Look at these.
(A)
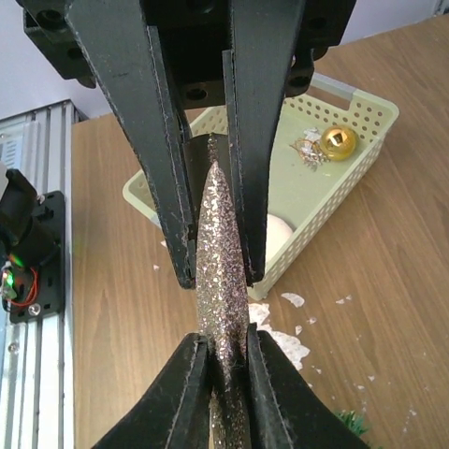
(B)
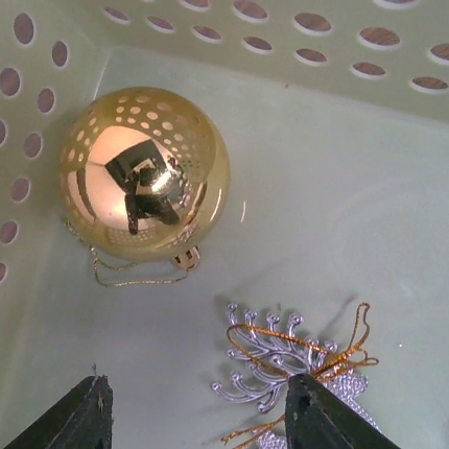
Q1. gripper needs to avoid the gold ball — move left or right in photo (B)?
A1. Right.

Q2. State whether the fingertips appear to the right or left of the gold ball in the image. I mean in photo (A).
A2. Left.

